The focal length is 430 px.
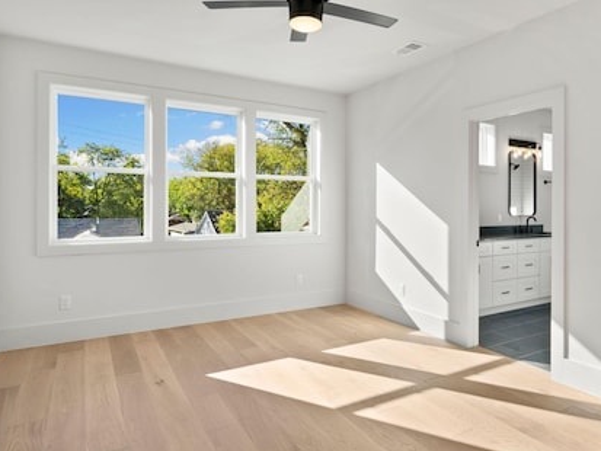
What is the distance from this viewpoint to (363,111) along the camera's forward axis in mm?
5285

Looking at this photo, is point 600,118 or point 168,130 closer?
point 600,118

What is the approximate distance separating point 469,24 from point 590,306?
2.33m

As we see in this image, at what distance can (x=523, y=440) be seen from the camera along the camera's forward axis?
2.40 meters

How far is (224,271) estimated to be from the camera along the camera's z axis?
494cm

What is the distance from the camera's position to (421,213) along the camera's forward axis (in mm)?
4434

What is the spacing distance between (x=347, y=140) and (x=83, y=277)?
11.1ft

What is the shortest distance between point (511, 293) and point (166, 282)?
397 cm

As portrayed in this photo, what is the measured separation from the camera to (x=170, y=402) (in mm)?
3011

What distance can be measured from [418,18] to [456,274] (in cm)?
232

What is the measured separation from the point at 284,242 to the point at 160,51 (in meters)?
2.48

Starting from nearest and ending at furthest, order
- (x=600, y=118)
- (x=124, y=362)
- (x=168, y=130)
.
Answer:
(x=600, y=118) → (x=124, y=362) → (x=168, y=130)

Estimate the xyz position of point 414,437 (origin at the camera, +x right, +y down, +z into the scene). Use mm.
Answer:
(651, 1189, 2476)

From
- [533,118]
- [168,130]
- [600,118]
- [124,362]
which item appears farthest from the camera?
[533,118]

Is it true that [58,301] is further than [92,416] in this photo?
Yes

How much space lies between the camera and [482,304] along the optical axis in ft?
16.0

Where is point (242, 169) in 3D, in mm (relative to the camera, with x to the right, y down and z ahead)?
(-664, -669, 5056)

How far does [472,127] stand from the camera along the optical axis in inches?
151

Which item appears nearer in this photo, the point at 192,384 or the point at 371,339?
the point at 192,384

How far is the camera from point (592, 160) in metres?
2.85

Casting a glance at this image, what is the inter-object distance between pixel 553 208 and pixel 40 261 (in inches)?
175

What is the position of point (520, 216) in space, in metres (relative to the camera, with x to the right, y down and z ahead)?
(3.11, -0.14, 5.83)

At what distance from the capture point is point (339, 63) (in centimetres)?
430
